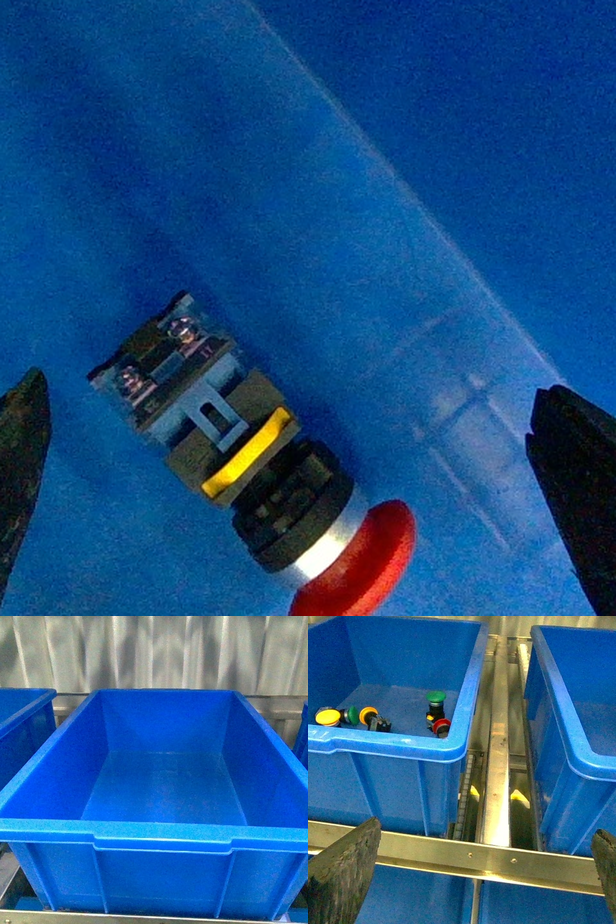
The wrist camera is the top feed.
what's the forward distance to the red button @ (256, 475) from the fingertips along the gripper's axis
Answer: 2.2 centimeters.
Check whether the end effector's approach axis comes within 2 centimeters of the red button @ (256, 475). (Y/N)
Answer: N.
